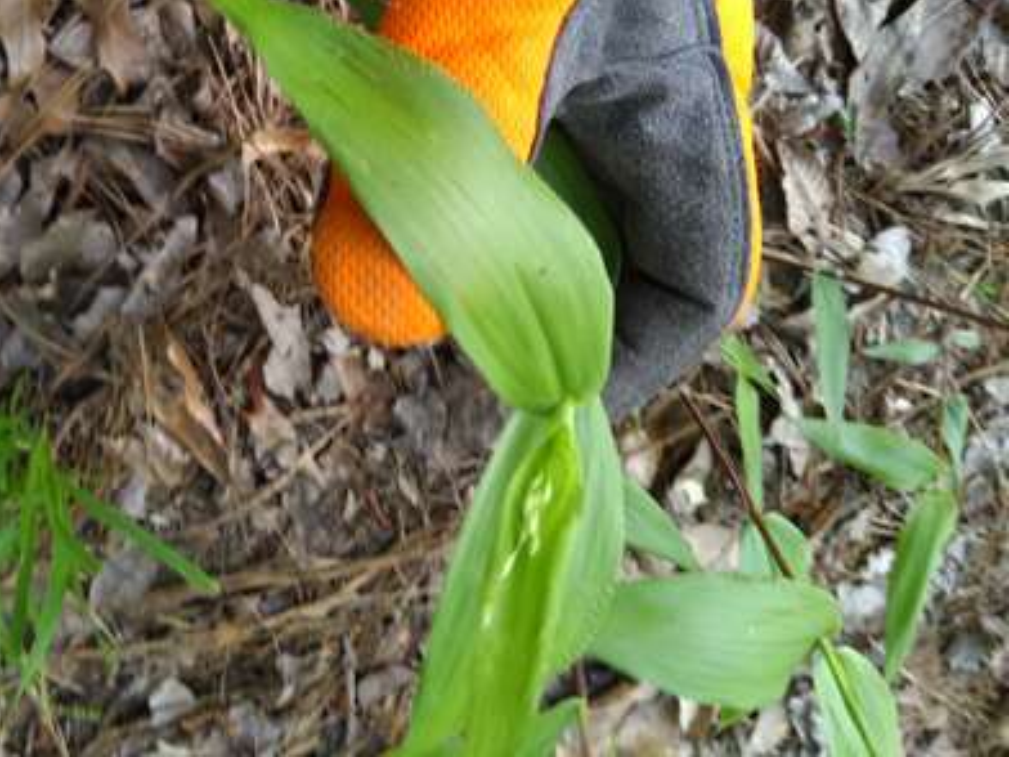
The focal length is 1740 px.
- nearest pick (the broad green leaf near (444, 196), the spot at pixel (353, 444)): the broad green leaf near (444, 196)
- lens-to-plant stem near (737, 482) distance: 0.680 m
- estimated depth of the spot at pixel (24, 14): 0.692 m
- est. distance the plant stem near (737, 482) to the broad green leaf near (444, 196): 0.297 m
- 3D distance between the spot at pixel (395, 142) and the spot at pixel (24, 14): 0.315 m
